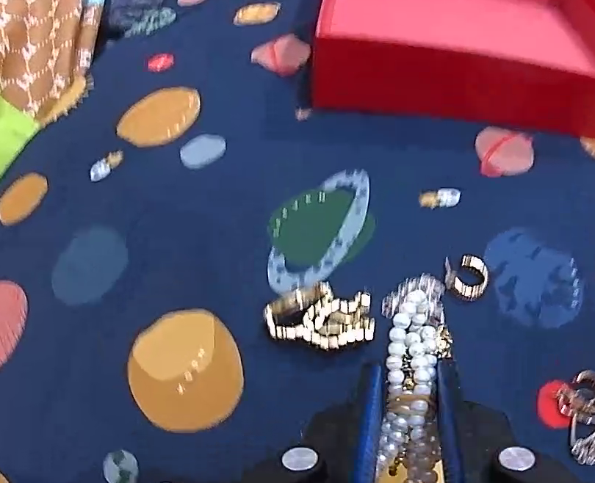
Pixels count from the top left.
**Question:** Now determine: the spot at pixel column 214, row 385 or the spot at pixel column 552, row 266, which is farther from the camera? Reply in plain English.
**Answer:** Comparing the spot at pixel column 214, row 385 with the spot at pixel column 552, row 266, the object at greater depth is the spot at pixel column 552, row 266.

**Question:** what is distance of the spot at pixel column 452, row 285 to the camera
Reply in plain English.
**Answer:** The spot at pixel column 452, row 285 sits 18.1 cm from the camera.

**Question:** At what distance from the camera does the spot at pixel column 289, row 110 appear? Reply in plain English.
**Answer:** The depth of the spot at pixel column 289, row 110 is 25.4 cm.

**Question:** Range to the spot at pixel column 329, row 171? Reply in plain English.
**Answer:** The spot at pixel column 329, row 171 is at a depth of 22.2 cm.

